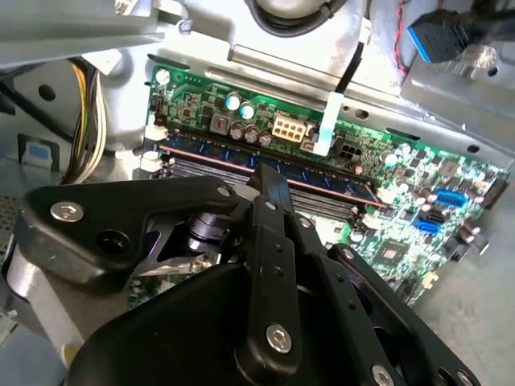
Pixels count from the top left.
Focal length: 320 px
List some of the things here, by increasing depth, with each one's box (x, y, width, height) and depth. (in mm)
- blue memory module: [159, 132, 227, 75]; 177 mm
- black cable: [245, 0, 101, 38]; 182 mm
- black cable: [335, 42, 30, 52]; 183 mm
- red wire: [394, 0, 50, 76]; 197 mm
- black cable: [0, 83, 73, 59]; 199 mm
- green motherboard: [147, 65, 360, 240]; 230 mm

